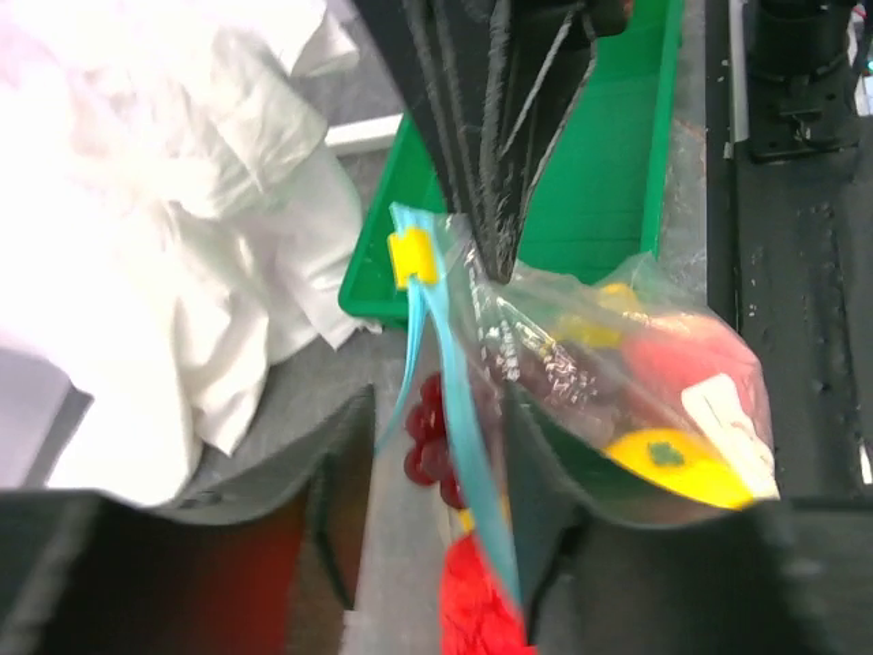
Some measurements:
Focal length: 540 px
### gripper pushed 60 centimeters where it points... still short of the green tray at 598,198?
No.

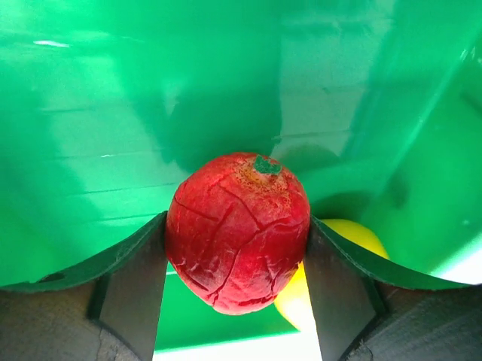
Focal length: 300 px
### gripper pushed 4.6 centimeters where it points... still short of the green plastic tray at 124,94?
No.

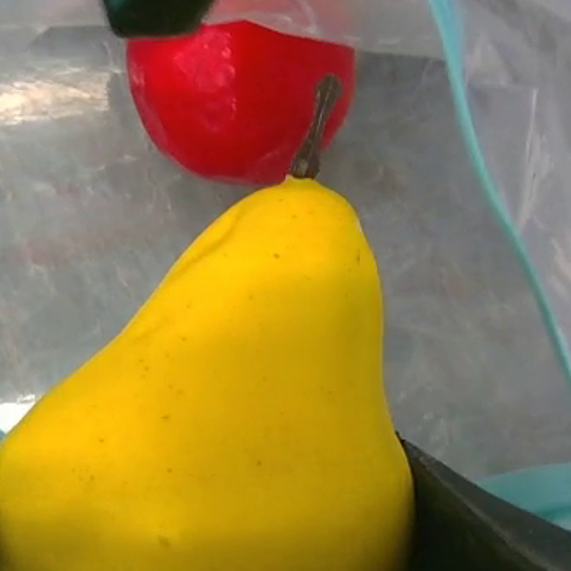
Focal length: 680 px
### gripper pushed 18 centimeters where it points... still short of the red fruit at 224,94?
No.

